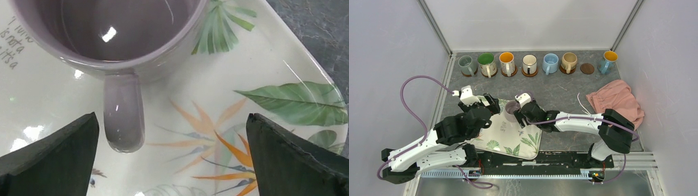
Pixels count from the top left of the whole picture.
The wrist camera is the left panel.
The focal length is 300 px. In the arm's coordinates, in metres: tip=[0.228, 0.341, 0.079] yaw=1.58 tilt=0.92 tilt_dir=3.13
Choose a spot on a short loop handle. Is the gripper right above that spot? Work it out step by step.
Short loop handle: pixel (123, 112)
Where the gripper would land: (170, 112)
Error right in the picture ≈ -0.022 m
Error up in the picture ≈ 0.004 m
Picture right, in the arm's axes = (cos(yaw), sin(yaw)) = (cos(1.58), sin(1.58)) = (-0.009, 1.000)
Picture up, in the arm's axes = (-sin(yaw), cos(yaw)) = (-1.000, -0.009)
Move = error right × picture right + error up × picture up = -0.022 × (-0.009, 1.000) + 0.004 × (-1.000, -0.009) = (-0.004, -0.022) m
New position = tip + move = (0.228, 0.341) + (-0.004, -0.022) = (0.224, 0.319) m
Distance to move = √((-0.004)² + (-0.022)²) = 0.022 m
Lined up (within 0.02 m)? 0.022 ≥ 0.02, so no
